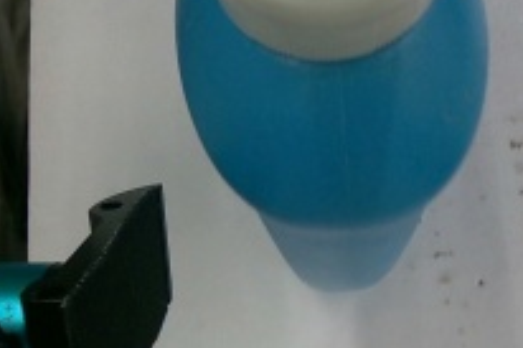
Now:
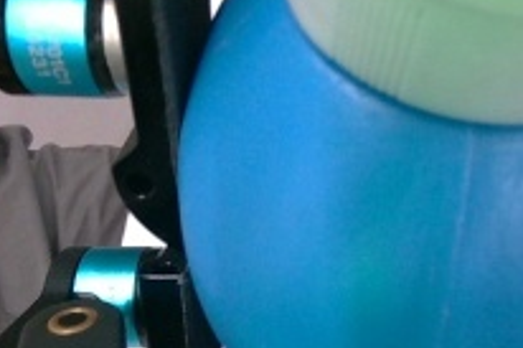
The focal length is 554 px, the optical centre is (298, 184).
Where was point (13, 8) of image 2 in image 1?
out of view
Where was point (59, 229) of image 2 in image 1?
out of view
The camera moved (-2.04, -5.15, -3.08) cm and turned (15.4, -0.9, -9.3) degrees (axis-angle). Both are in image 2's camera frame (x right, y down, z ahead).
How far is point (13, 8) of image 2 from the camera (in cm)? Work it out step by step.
Same point in image 1: out of view, so can't triangulate
Depth by eye ≈ 6.9 cm
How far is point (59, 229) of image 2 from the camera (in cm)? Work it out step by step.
Same point in image 1: out of view, so can't triangulate
Depth by eye ≈ 36.3 cm
